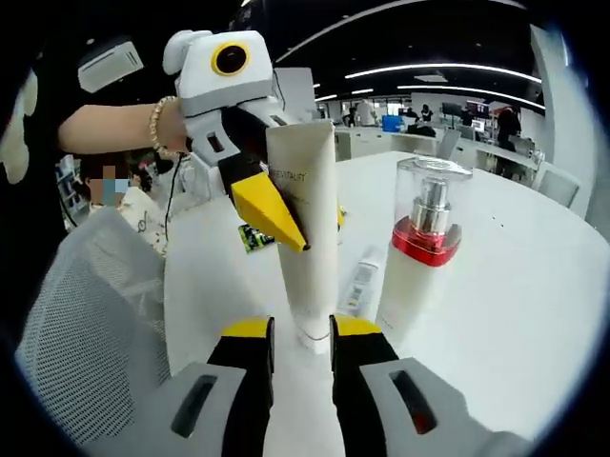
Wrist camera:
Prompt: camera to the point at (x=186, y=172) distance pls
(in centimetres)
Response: It's 169.0 cm away.

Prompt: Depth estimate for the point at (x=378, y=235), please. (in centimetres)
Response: 33.0 cm.

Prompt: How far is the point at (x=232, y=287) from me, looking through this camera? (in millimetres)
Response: Depth: 268 mm.

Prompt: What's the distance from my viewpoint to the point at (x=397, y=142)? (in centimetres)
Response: That's 230.1 cm.

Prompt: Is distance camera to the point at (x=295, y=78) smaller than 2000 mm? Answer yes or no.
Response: No.

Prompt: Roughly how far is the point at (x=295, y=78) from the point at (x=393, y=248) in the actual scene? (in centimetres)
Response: 524.7 cm or so.

